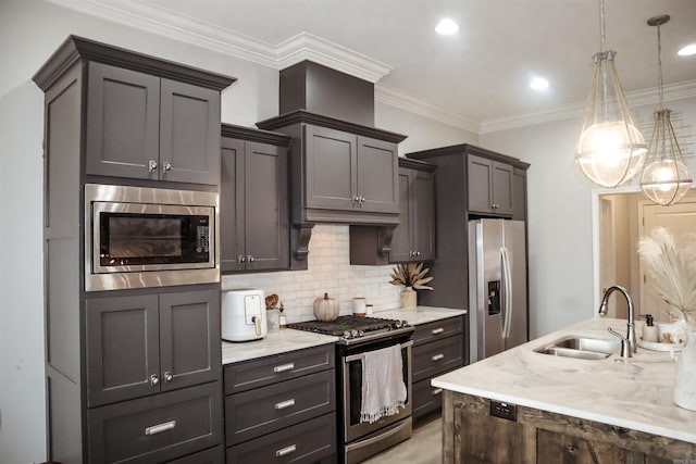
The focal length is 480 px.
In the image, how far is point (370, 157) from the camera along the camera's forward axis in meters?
3.81

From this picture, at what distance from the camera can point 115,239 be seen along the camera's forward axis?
2227 millimetres

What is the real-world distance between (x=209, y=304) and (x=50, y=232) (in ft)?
2.94

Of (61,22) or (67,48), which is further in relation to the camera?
(61,22)

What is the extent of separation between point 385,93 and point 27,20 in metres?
2.95

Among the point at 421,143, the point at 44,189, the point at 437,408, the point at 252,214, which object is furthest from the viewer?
the point at 421,143

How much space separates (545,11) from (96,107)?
274cm

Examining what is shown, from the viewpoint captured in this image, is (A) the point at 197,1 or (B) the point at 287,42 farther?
(B) the point at 287,42

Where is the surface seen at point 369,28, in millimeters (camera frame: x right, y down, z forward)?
(147, -1405, 3316)

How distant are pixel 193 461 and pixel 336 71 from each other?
2822 millimetres

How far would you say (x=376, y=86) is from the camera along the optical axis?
14.8ft

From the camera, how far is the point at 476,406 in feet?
6.80

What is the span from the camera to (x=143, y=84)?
2324 mm

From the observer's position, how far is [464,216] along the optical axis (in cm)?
455

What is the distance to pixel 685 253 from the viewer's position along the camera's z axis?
7.41 ft

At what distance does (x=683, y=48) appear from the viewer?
3.76 metres

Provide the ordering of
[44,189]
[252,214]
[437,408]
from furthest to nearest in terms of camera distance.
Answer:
[437,408], [252,214], [44,189]

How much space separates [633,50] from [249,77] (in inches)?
118

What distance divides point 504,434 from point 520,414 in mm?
125

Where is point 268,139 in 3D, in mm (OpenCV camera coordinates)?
(-542, -626, 3252)

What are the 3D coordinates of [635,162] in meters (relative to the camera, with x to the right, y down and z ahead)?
(1.46, -0.35, 2.43)

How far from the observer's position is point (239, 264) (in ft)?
10.1

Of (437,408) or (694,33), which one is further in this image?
(437,408)
